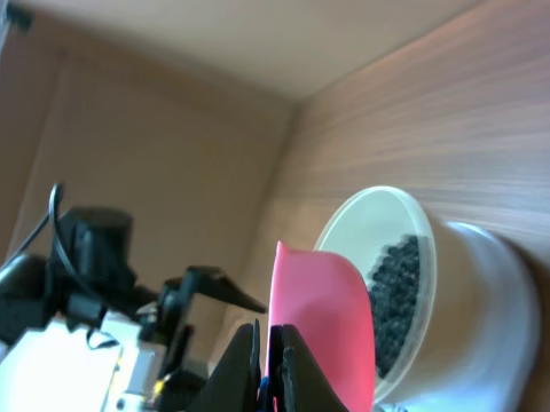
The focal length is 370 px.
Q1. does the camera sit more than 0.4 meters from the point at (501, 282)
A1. no

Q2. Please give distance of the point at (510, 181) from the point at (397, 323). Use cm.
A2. About 15.0 centimeters apart.

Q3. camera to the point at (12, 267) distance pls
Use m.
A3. The point at (12, 267) sits about 0.367 meters away.

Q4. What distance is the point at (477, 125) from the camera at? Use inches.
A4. It's about 14.2 inches away.

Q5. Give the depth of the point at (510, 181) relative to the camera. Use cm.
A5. It's about 30.6 centimeters away.

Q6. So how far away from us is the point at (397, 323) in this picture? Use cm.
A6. Estimated at 29.3 centimeters.

